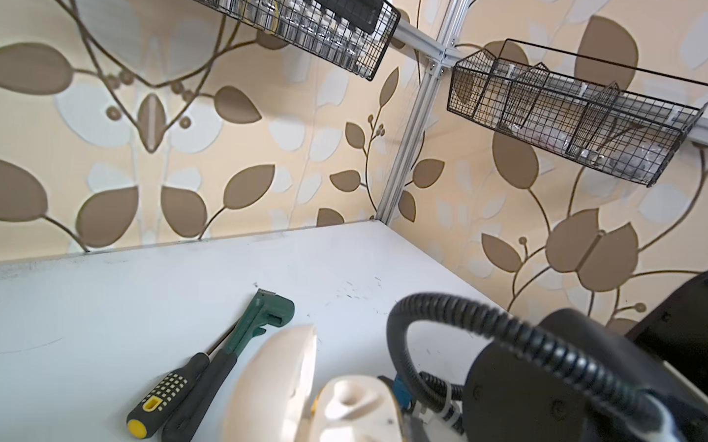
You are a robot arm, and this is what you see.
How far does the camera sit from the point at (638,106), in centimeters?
56.6 centimeters.

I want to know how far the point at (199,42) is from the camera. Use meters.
0.479 meters.

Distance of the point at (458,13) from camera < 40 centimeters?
No.

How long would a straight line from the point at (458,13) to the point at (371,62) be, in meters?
0.438 meters.

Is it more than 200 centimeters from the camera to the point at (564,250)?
No.

